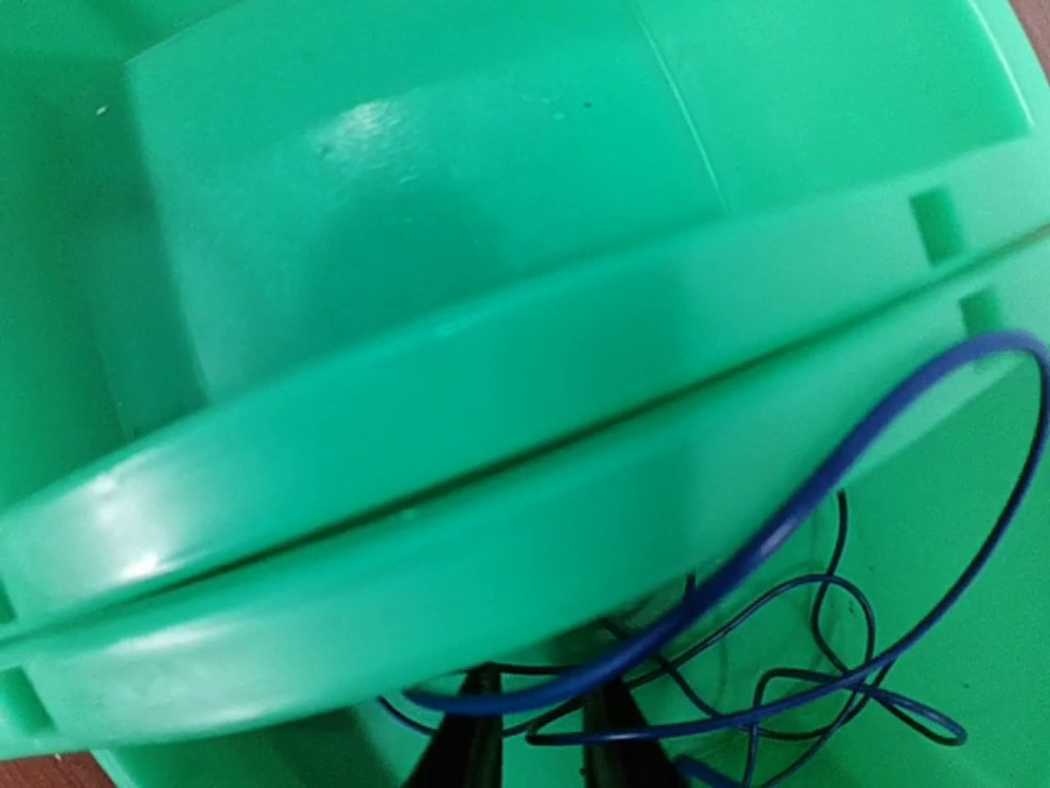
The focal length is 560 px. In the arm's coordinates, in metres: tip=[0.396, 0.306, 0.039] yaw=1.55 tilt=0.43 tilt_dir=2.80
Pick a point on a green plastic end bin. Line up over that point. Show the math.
Green plastic end bin: at (307, 214)
Spot straight below the gripper: (527, 640)
Error right in the image: about -0.044 m
Error up in the image: about 0.092 m
Image right, in the arm's axes = (cos(yaw), sin(yaw)) = (cos(1.55), sin(1.55)) = (0.021, 1.000)
Image up, in the arm's axes = (-sin(yaw), cos(yaw)) = (-1.000, 0.021)
Move = error right * image right + error up * image up = -0.044 * (0.021, 1.000) + 0.092 * (-1.000, 0.021) = (-0.093, -0.042) m
Target = tip + move = (0.396, 0.306) + (-0.093, -0.042) = (0.303, 0.264) m
Distance to move = sqrt((-0.093)^2 + (-0.042)^2) = 0.102 m
Already lined up (within 0.02 m)? 0.102 >= 0.02, so no
